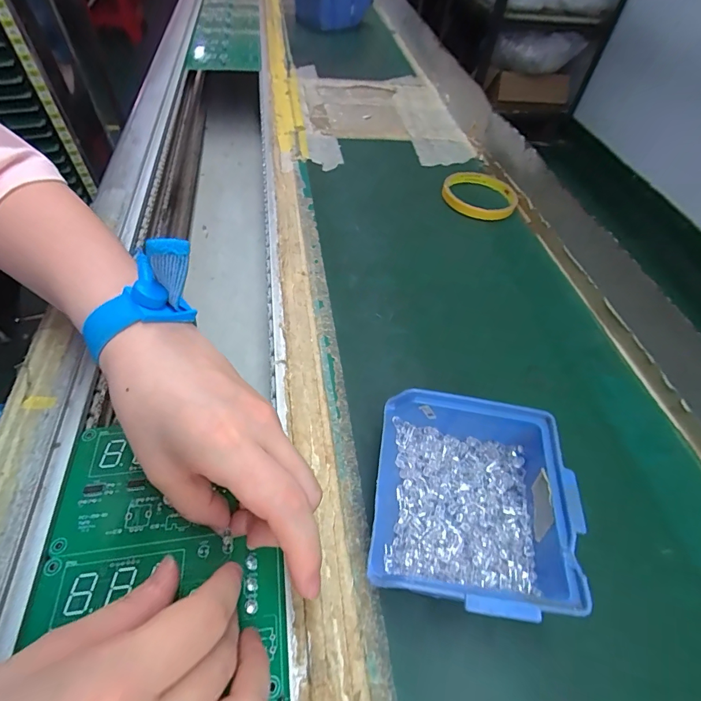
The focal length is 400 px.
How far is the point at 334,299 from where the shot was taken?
33.5 cm

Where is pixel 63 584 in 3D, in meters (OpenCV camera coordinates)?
(-0.150, 0.122, 0.208)

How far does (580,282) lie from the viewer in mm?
364

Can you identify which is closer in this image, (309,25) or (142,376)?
(142,376)

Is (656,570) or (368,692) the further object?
(656,570)

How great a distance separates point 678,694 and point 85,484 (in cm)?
33.0

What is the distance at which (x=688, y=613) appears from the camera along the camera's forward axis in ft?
0.686

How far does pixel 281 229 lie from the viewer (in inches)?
15.42

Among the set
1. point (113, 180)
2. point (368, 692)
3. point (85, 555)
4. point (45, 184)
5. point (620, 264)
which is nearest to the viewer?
point (368, 692)

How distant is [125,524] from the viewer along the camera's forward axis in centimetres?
22.7

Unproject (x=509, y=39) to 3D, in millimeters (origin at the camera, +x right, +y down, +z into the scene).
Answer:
(873, -1713, 2183)

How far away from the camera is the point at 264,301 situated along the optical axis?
20.05 inches

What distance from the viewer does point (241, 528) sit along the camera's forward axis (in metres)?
0.218

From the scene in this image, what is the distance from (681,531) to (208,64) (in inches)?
35.31

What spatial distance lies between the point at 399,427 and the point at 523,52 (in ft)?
8.456

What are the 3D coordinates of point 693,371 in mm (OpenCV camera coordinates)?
(232, 14, 268)

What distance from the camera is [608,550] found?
0.230 m

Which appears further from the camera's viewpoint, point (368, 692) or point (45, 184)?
point (45, 184)

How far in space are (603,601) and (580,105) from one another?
2381 mm

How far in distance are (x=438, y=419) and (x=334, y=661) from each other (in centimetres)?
13.2

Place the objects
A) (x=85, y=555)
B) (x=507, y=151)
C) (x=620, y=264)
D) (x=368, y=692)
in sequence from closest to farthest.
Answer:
1. (x=368, y=692)
2. (x=85, y=555)
3. (x=620, y=264)
4. (x=507, y=151)

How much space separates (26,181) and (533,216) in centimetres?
44.1

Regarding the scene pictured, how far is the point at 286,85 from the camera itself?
0.643 m
